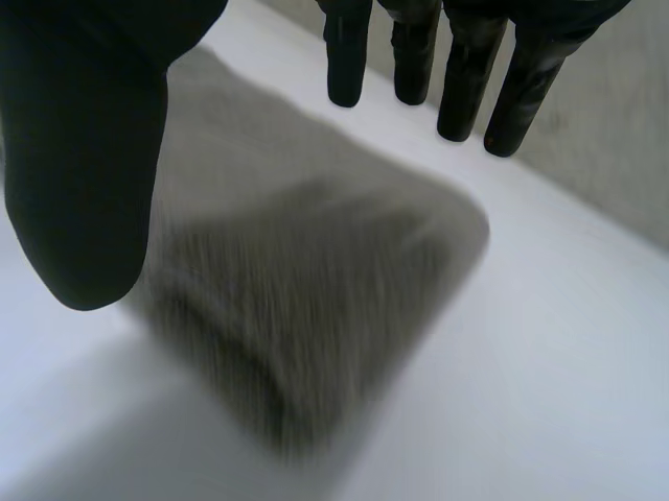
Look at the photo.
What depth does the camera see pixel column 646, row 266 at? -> approximately 21.0 inches
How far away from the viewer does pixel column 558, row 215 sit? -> approximately 21.6 inches
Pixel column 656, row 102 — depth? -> approximately 20.5 inches
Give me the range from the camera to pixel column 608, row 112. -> approximately 21.7 inches
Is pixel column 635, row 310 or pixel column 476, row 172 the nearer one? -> pixel column 635, row 310
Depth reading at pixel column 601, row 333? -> approximately 15.9 inches
